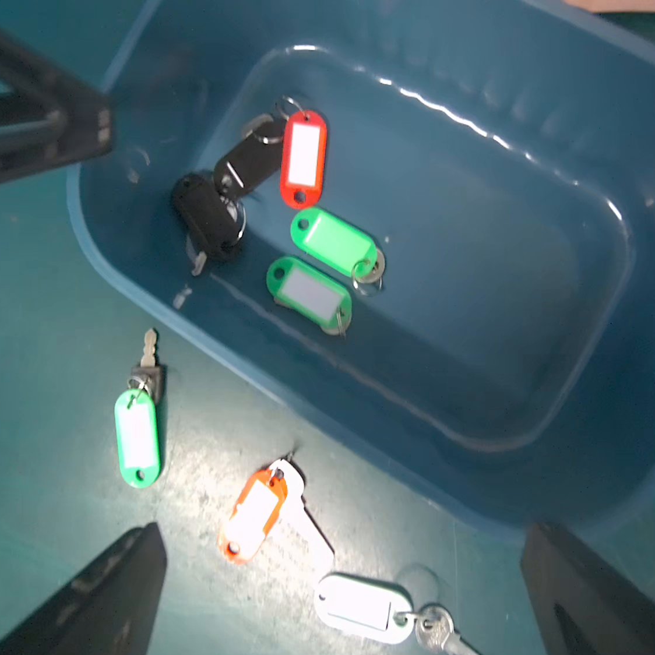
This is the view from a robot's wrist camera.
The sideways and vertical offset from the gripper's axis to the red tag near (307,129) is 2.0 centimetres to the left and 8.7 centimetres up.
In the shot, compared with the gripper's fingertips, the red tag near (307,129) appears higher.
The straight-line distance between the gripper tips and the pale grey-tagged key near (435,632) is 13.6 centimetres.
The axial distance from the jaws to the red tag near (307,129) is 16.5 centimetres.
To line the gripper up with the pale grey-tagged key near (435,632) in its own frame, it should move 4.5 centimetres to the right and 11.8 centimetres down.
